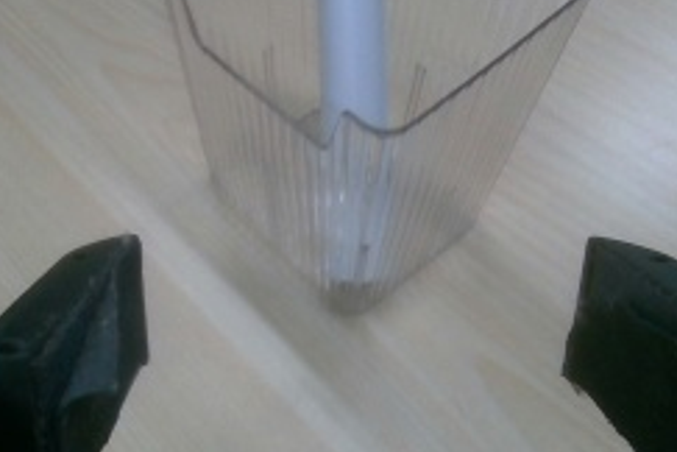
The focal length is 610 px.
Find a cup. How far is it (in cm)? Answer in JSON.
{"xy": [410, 157], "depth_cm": 16.8}
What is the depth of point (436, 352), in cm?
23.1
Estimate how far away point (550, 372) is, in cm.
22.7
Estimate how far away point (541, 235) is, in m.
0.263
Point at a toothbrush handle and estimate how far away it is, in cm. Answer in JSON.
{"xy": [352, 20], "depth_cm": 20.6}
